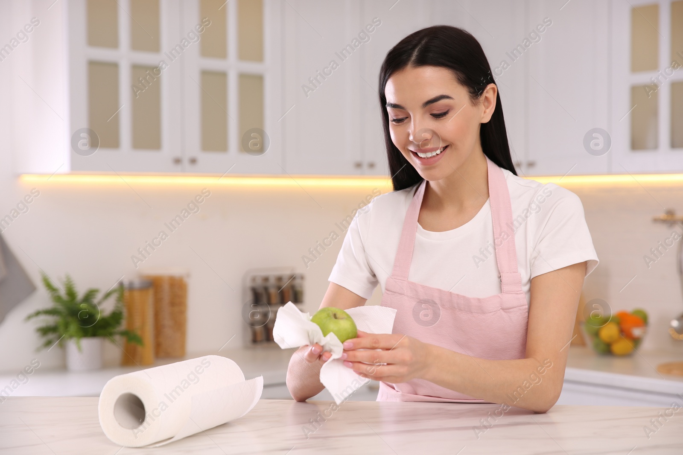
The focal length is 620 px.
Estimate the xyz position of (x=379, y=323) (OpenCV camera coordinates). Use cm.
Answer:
(6, 16, 100)

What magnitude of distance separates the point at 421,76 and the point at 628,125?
1.47m

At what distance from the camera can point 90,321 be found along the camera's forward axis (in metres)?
2.27

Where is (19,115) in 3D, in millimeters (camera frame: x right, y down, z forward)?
(-1176, -411, 2248)

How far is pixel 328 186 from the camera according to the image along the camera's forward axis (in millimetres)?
2857

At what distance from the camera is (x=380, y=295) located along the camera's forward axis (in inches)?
119

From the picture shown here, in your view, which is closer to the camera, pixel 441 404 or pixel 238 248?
pixel 441 404

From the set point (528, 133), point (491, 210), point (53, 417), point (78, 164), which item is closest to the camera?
point (53, 417)

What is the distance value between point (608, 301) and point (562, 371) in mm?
1767

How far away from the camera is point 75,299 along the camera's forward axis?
2252mm

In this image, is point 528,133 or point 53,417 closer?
point 53,417

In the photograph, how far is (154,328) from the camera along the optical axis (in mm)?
2412

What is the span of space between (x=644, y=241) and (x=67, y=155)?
224 cm

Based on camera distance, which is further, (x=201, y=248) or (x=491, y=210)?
(x=201, y=248)

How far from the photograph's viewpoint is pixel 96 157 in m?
2.12

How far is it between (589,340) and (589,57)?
111 centimetres

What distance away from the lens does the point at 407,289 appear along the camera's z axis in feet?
3.95

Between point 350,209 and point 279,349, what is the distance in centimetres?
74

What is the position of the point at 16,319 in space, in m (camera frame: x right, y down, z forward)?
(-1.18, 0.33, 2.25)

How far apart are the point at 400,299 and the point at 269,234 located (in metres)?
1.61

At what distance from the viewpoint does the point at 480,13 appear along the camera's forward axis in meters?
2.51

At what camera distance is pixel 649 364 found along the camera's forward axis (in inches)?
88.8

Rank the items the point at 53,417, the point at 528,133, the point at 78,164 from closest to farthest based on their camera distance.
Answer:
the point at 53,417, the point at 78,164, the point at 528,133
